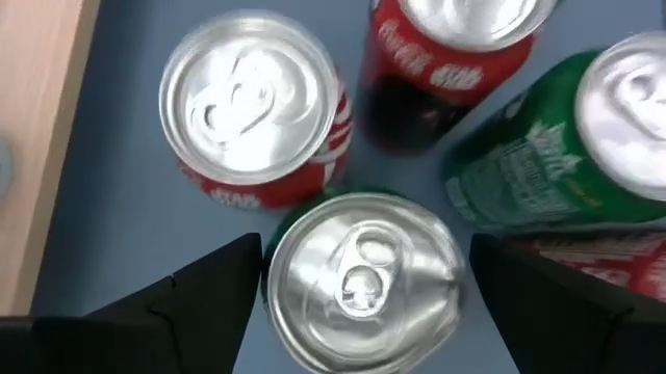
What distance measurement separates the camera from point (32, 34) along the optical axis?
0.596 ft

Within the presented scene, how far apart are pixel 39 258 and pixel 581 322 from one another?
24.1 centimetres

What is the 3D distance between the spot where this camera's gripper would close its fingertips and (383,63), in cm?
7.5

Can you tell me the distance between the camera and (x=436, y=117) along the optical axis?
152 millimetres

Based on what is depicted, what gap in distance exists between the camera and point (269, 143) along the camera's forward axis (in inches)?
3.86

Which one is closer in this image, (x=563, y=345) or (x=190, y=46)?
(x=563, y=345)

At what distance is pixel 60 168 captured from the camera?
0.19m

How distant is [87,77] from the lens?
0.22m

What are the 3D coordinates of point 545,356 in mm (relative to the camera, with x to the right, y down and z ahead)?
(47, 37, 74)

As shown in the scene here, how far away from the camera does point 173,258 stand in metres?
0.21

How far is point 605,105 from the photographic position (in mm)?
106

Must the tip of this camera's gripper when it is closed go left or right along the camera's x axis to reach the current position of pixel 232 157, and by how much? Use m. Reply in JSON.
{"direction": "left", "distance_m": 0.040}

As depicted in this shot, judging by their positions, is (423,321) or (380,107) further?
(380,107)

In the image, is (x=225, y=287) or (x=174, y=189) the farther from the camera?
(x=174, y=189)

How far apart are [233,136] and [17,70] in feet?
0.56

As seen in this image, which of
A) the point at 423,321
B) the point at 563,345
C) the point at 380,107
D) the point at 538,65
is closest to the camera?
the point at 563,345

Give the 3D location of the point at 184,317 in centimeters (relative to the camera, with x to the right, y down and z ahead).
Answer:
(-2.8, 2.4, 6.3)

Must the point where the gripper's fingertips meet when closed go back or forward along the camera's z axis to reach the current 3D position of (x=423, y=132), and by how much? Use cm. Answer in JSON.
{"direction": "forward", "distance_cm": 6.2}

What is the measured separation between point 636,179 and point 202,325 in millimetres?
129

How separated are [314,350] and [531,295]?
0.06 m

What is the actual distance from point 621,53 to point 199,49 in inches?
5.29

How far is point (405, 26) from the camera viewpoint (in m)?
0.12

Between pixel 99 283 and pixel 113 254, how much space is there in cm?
1.9

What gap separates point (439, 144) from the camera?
0.727 ft

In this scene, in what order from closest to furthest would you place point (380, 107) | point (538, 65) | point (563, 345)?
point (563, 345) → point (380, 107) → point (538, 65)

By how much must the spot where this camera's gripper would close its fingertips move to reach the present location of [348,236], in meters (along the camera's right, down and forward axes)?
(-0.007, -0.007, -0.017)

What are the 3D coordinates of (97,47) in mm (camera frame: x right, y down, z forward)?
(-162, -97, 226)
